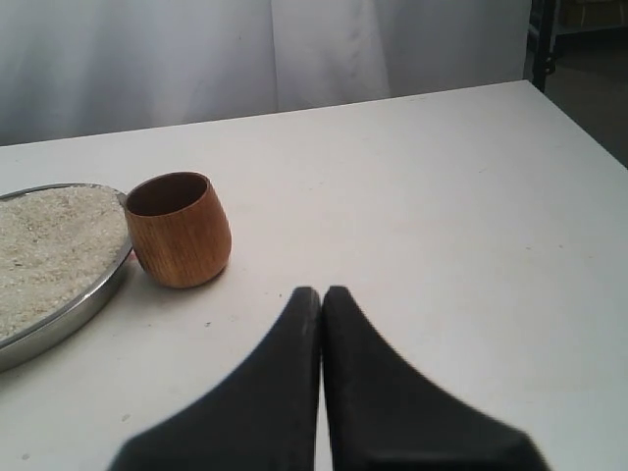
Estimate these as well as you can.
Question: Find the depth of the spot at column 119, row 39. Roughly is fine.
Answer: 83 cm

Question: Find the depth of the spot at column 150, row 289. Roughly is fine.
Answer: 41 cm

Question: Find the depth of the spot at column 283, row 303. Roughly is fine.
Answer: 38 cm

Question: Find the depth of the spot at column 541, row 441. Roughly is fine.
Answer: 27 cm

Question: Find the depth of the spot at column 269, row 221. Roughly is fine.
Answer: 47 cm

